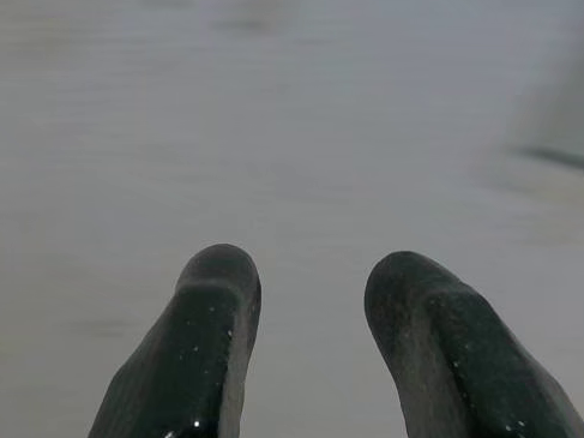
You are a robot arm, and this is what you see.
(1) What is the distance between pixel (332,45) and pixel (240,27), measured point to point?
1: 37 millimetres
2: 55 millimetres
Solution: 1
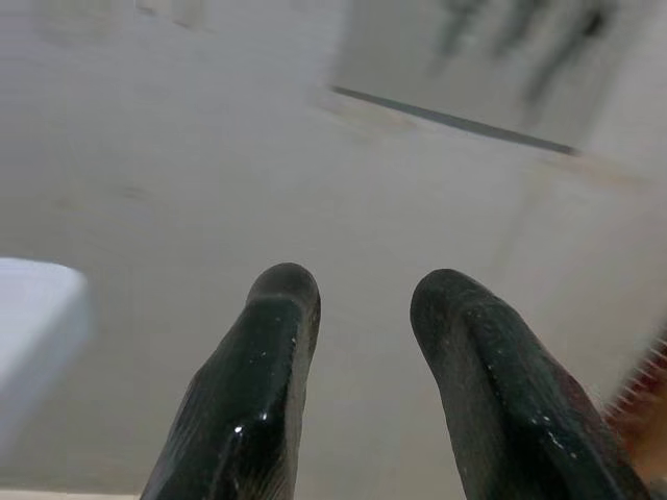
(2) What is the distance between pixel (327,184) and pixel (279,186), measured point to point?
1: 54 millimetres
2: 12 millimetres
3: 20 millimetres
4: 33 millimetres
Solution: 1
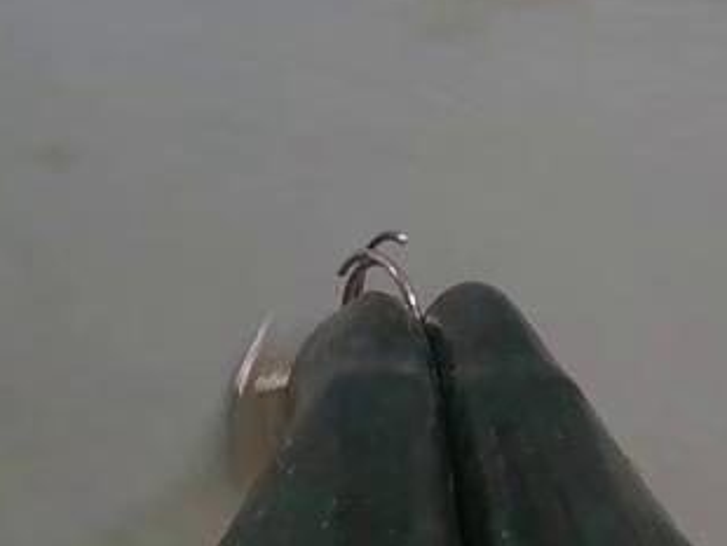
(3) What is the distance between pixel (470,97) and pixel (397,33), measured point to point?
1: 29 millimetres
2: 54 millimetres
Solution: 2
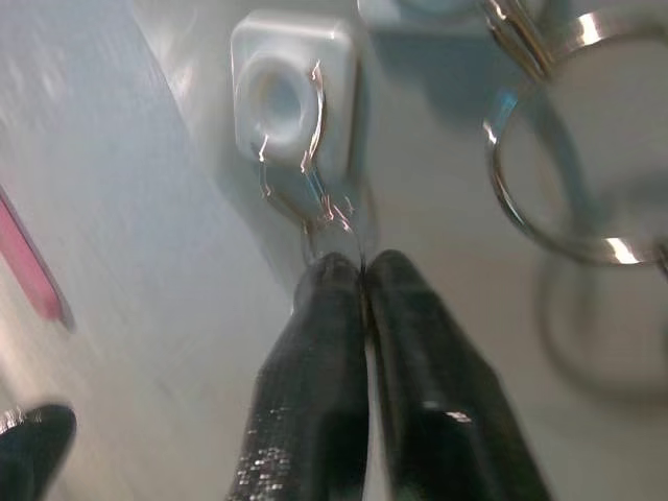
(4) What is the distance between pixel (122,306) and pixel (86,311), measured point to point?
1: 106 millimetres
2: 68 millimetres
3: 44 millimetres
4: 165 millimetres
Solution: 1
